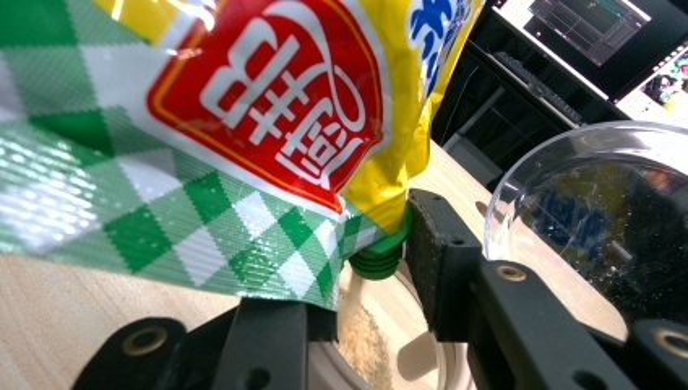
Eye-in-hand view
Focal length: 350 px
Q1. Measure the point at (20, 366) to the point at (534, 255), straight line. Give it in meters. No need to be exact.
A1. 0.20 m

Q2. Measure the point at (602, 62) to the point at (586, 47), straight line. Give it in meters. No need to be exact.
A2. 0.09 m

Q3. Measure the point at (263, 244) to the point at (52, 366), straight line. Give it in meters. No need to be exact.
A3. 0.13 m

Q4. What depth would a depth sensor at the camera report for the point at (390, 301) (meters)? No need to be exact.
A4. 0.26 m

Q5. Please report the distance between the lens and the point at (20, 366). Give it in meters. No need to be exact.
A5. 0.13 m

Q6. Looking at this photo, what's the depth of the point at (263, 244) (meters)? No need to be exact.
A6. 0.06 m

